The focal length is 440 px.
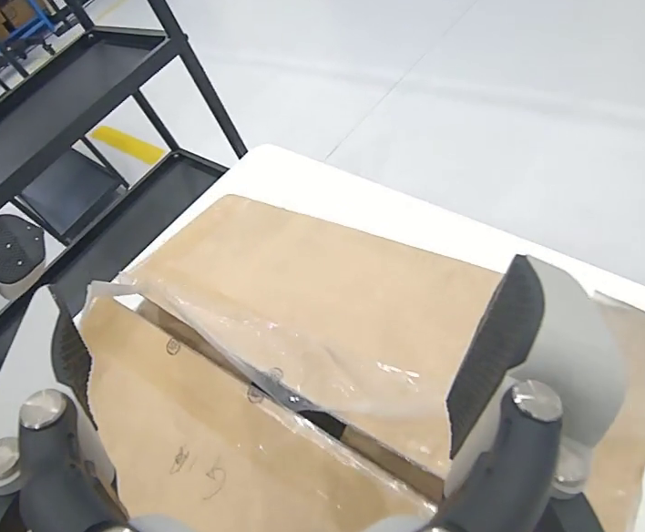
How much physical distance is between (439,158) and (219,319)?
119.8 centimetres

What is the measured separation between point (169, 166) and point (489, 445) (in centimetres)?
112.2

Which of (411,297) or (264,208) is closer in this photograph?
(411,297)

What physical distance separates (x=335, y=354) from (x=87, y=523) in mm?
182

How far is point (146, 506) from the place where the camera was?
228mm

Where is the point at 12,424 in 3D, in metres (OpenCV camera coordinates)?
(-0.057, 0.030, 0.078)

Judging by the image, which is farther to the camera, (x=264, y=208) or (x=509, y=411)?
(x=264, y=208)

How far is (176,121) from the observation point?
1.830 m

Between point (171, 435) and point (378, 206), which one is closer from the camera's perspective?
point (171, 435)

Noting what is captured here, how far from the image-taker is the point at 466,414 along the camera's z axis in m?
0.091

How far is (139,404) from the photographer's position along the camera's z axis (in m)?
0.261

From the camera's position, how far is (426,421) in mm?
205

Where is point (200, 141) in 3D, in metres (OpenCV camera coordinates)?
(-0.490, -0.471, 1.683)

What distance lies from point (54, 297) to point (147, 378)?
0.184 meters

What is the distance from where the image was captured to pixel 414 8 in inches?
74.63

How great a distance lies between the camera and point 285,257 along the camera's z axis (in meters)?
0.295

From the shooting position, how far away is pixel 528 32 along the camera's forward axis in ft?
5.138
